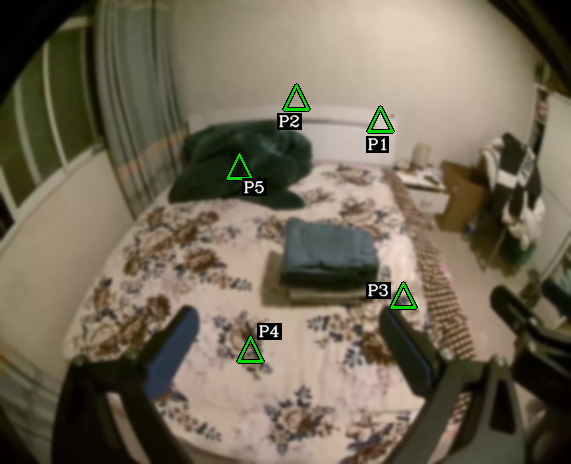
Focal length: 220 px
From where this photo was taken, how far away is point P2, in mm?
Close to 1476 millimetres.
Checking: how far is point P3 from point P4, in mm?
Estimated: 584 millimetres.
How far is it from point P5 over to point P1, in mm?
I'd say 1234 millimetres.
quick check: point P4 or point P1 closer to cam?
Point P4, by the look of it.
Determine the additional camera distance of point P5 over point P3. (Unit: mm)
It's 442 millimetres deeper.
